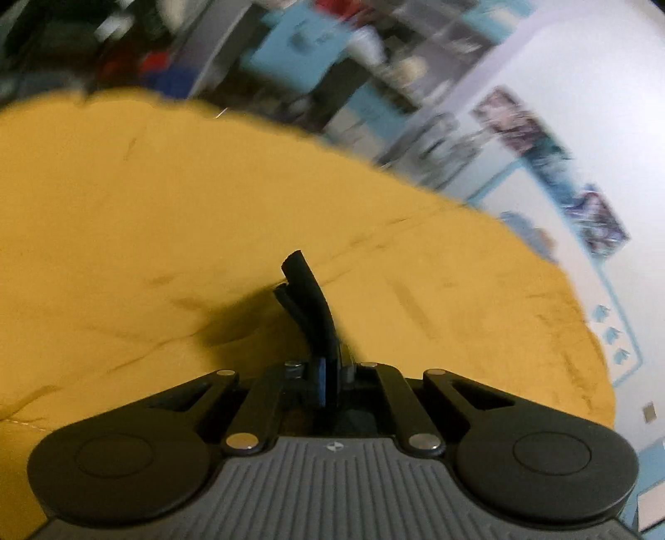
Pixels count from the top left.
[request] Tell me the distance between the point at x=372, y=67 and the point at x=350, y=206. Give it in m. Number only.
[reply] 1.67
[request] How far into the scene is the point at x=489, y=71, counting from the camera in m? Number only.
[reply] 1.46
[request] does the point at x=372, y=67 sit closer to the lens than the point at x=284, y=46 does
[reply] no
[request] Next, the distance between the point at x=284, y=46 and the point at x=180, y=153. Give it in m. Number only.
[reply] 1.36
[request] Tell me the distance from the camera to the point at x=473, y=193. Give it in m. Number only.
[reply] 1.78
